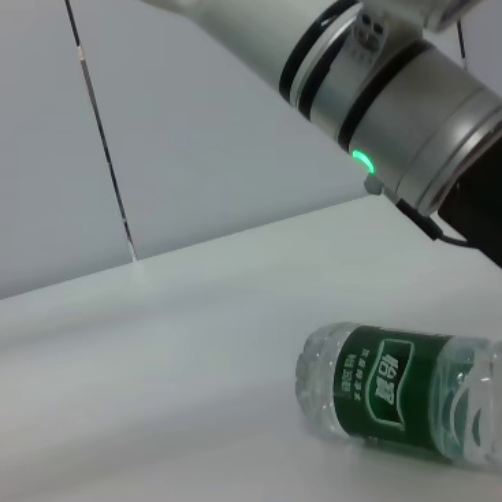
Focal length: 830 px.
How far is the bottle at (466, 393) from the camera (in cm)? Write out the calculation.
Physical span ≈ 6.0 cm
Edges: (455, 462), (476, 339)
Span in the image = √((476 − 455)² + (462 − 339)²) = 125 px
Depth = focal length × physical span ÷ span in the image = 830 × 6.0 ÷ 125 = 39.8 cm
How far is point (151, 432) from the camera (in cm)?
50.9
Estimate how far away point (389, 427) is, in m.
0.414
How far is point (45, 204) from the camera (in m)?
0.846
